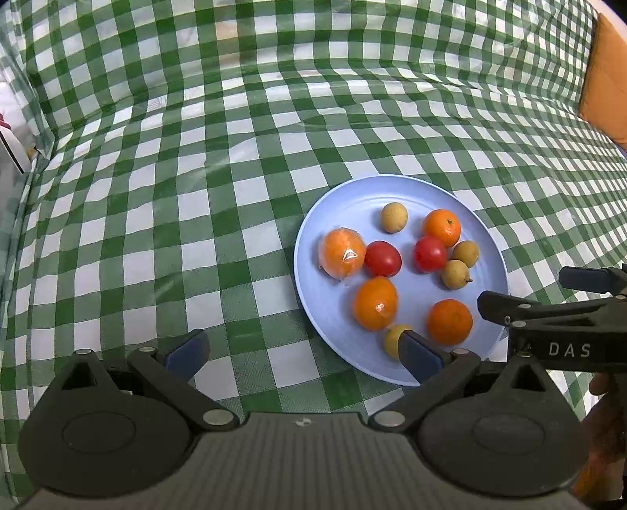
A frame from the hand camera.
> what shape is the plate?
The plate is round.
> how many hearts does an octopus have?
Three
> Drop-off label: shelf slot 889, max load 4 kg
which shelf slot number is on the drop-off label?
The label says shelf slot 889.
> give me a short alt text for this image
Gripper over a plate of small fruits on checked cloth
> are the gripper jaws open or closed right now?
Open
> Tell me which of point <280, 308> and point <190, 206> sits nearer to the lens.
It looks like point <280, 308> is nearer.
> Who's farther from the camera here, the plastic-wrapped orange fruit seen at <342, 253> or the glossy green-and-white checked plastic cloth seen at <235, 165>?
The glossy green-and-white checked plastic cloth is farther.
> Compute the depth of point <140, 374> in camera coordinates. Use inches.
2.9 inches or so.
